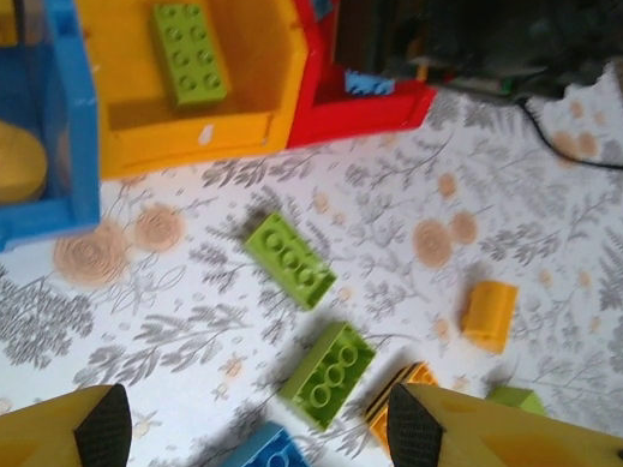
<question>If this photo were rotated 90 degrees counterclockwise, would the lime green lego at (186, 47) be below or above the orange lego at (487, 318)?
(A) below
(B) above</question>
<answer>A</answer>
<question>If the lime green lego at (186, 47) and the orange lego at (487, 318) traded places, would the lime green lego at (186, 47) end up to the right or left of the orange lego at (487, 318)?
(A) left
(B) right</question>
<answer>B</answer>
